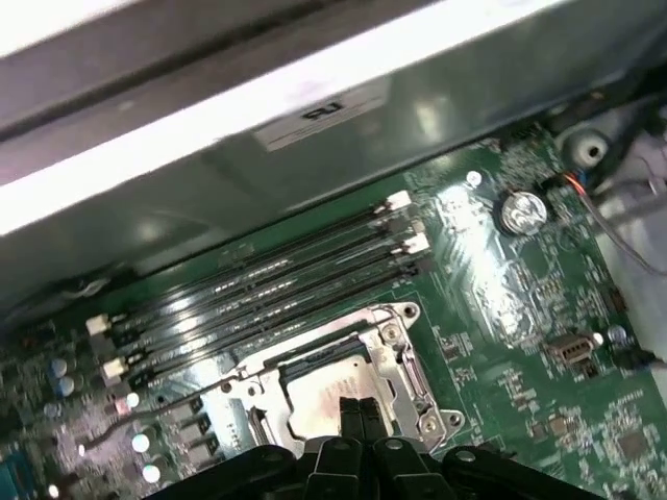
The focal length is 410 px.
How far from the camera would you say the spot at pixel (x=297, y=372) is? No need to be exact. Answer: 189 millimeters
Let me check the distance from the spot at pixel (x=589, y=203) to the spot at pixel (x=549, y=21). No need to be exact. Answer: 114 millimeters
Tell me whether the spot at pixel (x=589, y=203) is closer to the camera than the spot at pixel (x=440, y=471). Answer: no
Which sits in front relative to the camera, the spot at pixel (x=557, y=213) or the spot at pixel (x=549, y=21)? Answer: the spot at pixel (x=549, y=21)
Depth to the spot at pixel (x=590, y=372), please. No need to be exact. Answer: 188 millimeters
